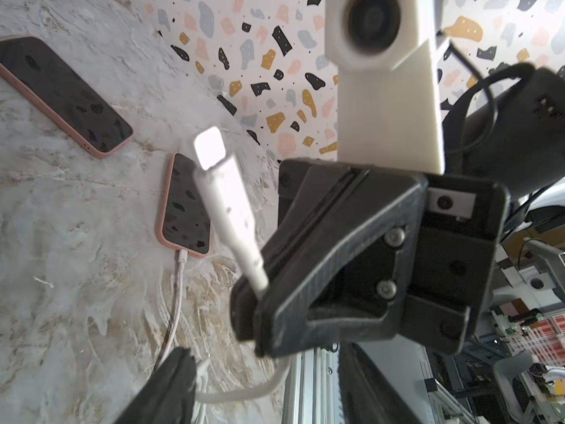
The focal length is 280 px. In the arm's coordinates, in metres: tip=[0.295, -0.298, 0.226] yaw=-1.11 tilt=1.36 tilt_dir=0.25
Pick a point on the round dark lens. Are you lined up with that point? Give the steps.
Round dark lens: pixel (374, 27)
Spot straight below the gripper: (268, 358)
Error right in the image ≈ -0.022 m (measured in the arm's xy plane; from this camera angle, the point appears right of the landing spot)
Error up in the image ≈ 0.086 m
Image right, in the arm's axes = (cos(yaw), sin(yaw)) = (cos(-1.11), sin(-1.11)) = (0.445, -0.896)
Image up, in the arm's axes = (-sin(yaw), cos(yaw)) = (0.896, 0.445)
Move = error right × image right + error up × image up = -0.022 × (0.445, -0.896) + 0.086 × (0.896, 0.445) = (0.067, 0.058) m
New position = tip + move = (0.295, -0.298) + (0.067, 0.058) = (0.362, -0.240) m
Distance to move = √(0.067² + 0.058²) = 0.089 m
Lined up (within 0.02 m)? 0.089 ≥ 0.02, so no
